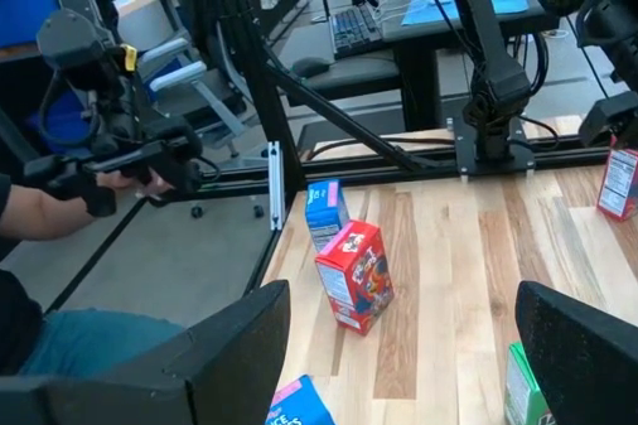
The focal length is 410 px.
The blue cereal box at column 325, row 209 sideways from the fingers: how far?
[A] left: 6.5 centimeters
[B] right: 6.5 centimeters
-> [A]
The green cereal box at column 532, row 423 sideways from the fingers: how far?
[A] right: 12.2 centimeters
[B] left: 12.2 centimeters
-> [A]
The red box at column 351, row 260 sideways from the fingers: how far?
[A] left: 3.0 centimeters
[B] right: 3.0 centimeters
-> [A]
Along the line the hand is pointing, how far ahead of the fingertips does the blue cereal box at column 325, row 209 lie?
[A] 39.2 centimeters
[B] 98.1 centimeters
[C] 155.1 centimeters
[D] 62.0 centimeters
-> [A]
